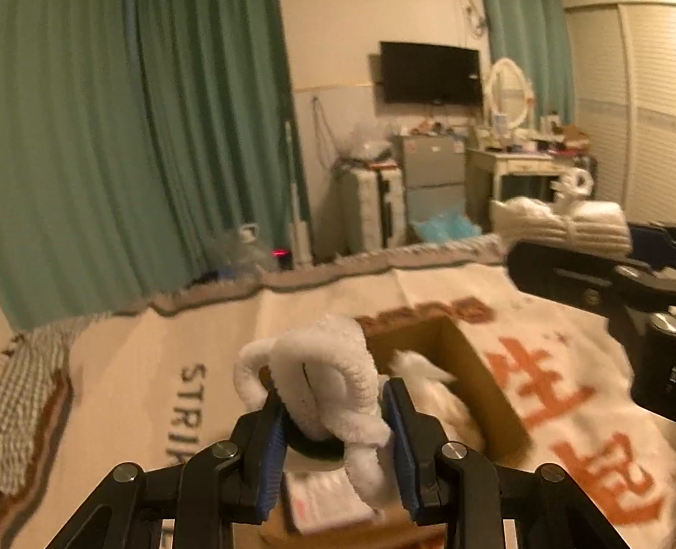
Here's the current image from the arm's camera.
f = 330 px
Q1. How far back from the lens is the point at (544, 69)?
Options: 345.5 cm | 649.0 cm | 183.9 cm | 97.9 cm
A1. 183.9 cm

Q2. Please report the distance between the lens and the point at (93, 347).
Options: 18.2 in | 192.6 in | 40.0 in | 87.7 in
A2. 18.2 in

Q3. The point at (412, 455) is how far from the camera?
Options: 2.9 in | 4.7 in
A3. 2.9 in

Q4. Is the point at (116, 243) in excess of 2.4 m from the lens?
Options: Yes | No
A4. No

